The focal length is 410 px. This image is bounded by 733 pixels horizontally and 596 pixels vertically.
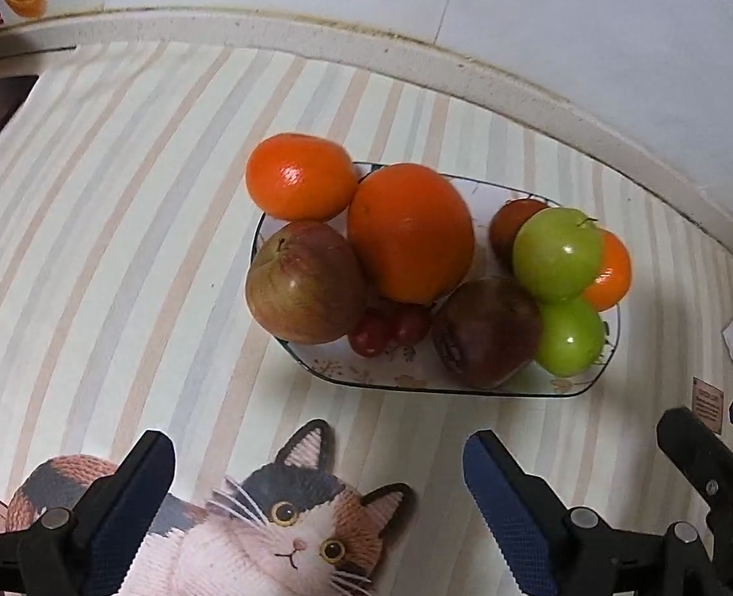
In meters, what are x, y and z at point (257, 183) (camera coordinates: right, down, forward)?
(-0.059, -0.064, 0.210)

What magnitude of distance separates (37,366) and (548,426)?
1.244 ft

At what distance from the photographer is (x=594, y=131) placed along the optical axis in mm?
349

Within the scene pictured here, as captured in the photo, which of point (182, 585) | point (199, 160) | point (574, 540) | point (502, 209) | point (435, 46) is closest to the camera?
point (574, 540)

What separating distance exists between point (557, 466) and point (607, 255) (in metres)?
0.16

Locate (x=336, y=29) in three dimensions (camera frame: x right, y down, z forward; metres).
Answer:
(-0.020, -0.256, 0.322)

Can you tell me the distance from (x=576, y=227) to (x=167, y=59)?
0.41 meters

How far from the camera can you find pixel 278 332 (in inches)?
8.07

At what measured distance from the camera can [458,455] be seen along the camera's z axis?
0.25 meters

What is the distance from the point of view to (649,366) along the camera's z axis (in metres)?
0.30

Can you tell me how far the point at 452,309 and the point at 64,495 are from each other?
0.928ft

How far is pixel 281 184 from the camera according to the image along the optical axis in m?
0.21

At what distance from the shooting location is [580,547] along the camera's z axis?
64 mm

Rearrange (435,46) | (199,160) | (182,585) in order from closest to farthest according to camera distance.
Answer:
(182,585) < (199,160) < (435,46)

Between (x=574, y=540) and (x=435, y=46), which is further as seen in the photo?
(x=435, y=46)

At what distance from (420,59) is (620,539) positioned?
1.279 feet

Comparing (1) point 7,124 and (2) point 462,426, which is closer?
(2) point 462,426

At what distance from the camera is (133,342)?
0.782 ft

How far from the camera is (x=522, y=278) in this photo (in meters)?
0.23

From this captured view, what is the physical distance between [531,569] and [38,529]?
0.11 meters

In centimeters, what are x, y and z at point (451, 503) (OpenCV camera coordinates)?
(5.9, 13.3, 23.7)

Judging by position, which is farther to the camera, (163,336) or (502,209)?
(502,209)

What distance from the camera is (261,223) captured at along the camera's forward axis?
0.25 metres
